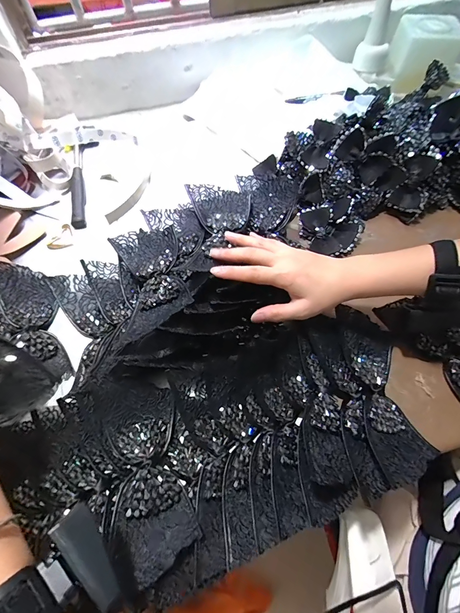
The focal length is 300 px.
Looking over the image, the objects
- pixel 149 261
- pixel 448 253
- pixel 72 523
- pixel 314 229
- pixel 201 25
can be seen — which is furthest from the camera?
pixel 201 25

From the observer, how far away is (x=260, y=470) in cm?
33.7

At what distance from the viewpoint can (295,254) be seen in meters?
0.37

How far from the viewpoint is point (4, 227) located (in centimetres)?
51.5

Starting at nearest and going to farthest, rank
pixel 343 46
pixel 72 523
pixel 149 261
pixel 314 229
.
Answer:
pixel 72 523, pixel 149 261, pixel 314 229, pixel 343 46

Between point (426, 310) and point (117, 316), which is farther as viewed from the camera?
point (117, 316)

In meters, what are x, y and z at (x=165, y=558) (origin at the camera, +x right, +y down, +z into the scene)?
(-0.060, 0.237, 0.286)

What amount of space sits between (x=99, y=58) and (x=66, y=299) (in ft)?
1.63

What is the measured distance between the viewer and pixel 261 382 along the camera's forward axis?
1.215 feet

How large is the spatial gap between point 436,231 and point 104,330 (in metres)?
0.56

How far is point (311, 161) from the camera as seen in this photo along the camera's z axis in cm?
53.3

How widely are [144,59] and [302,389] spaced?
701 millimetres

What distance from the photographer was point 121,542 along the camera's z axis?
291mm

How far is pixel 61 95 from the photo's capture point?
0.64 meters

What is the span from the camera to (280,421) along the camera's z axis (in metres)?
0.36

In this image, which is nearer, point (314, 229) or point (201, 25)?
point (314, 229)

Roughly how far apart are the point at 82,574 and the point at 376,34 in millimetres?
1013

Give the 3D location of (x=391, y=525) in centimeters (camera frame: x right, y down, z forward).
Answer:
(23.4, 31.9, 44.3)

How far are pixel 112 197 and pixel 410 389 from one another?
57.9 centimetres

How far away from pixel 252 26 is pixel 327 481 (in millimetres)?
832

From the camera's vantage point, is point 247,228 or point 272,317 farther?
point 247,228

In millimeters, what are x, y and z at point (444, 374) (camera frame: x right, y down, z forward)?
(281, 90, 399)

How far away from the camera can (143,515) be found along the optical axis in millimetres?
308
